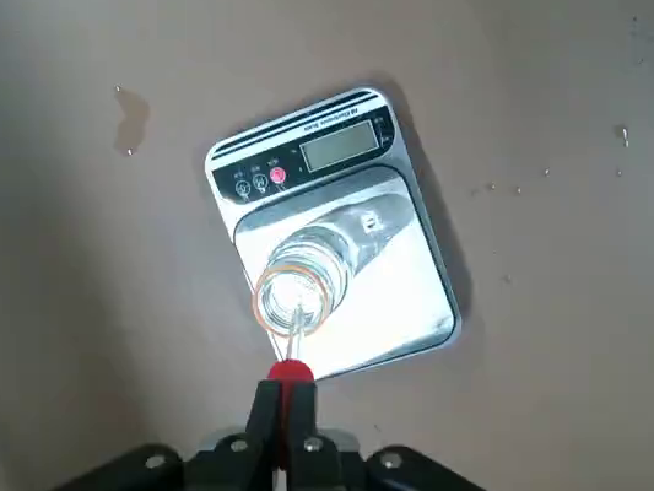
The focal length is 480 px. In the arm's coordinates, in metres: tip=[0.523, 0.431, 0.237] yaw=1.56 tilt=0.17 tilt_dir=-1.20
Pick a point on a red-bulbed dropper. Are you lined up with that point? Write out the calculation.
Red-bulbed dropper: at (290, 371)
Spot straight below the gripper: (332, 299)
Gap right in the image ≈ -0.001 m
Gap up in the image ≈ 0.008 m, after correcting for the viewing angle (in raw pixels, the point is below the landing spot)
Image right, in the arm's axes = (cos(yaw), sin(yaw)) = (cos(1.56), sin(1.56)) = (0.011, 1.000)
Image up, in the arm's axes = (-sin(yaw), cos(yaw)) = (-1.000, 0.011)
Move = gap right × image right + gap up × image up = -0.001 × (0.011, 1.000) + 0.008 × (-1.000, 0.011) = (-0.008, -0.001) m
Goal = tip + move = (0.523, 0.431) + (-0.008, -0.001) = (0.515, 0.430) m
Distance to move = √((-0.008)² + (-0.001)²) = 0.008 m
Lined up (within 0.02 m)? 0.008 < 0.02, so yes
